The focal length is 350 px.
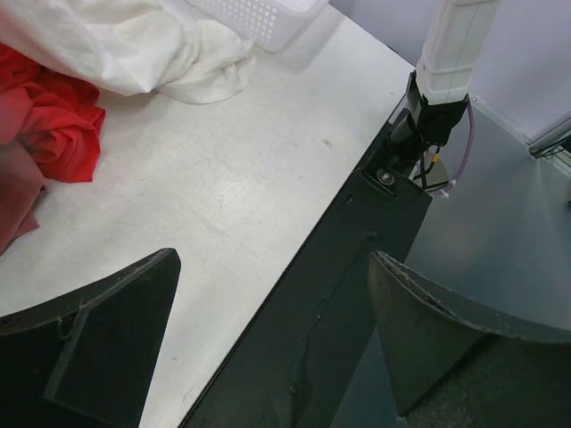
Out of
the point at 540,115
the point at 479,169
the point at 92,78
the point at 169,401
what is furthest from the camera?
the point at 540,115

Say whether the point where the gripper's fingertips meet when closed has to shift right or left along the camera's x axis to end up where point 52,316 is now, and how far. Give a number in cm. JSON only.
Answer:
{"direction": "left", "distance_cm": 4.7}

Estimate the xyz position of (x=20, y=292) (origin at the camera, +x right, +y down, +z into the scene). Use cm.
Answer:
(-25.8, 7.2, 33.9)

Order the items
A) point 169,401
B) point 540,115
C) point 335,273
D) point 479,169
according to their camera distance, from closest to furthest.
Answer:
point 169,401
point 335,273
point 479,169
point 540,115

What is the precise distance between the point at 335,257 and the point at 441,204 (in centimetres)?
23.2

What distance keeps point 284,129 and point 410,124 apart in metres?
0.193

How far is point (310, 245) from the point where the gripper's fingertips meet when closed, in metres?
0.319

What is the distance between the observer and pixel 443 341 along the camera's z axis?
0.256 feet

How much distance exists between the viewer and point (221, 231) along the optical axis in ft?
1.428

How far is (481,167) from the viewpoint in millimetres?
657

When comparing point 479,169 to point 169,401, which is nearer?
point 169,401

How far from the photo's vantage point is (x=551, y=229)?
0.644 m

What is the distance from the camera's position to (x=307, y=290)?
437 millimetres

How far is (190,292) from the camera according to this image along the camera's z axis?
392mm

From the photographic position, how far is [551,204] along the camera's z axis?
0.677 m

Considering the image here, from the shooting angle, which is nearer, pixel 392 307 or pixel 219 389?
pixel 392 307

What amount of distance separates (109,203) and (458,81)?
0.443 m

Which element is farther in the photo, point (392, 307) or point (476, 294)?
point (476, 294)

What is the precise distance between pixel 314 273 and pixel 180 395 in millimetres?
205

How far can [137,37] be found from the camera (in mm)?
452

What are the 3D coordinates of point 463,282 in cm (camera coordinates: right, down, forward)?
(27.0, 9.6, 52.3)

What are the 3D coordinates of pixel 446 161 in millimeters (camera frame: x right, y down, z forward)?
(294, -101, 629)

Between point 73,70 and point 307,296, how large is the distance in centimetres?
36.2

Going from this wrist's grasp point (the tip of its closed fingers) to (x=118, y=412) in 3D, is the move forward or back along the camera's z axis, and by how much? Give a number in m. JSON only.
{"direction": "back", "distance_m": 0.052}

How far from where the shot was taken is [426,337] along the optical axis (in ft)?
0.288

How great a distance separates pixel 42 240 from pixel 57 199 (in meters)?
0.050

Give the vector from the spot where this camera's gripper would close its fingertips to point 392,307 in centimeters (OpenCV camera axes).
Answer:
(4.1, 1.2, -3.3)
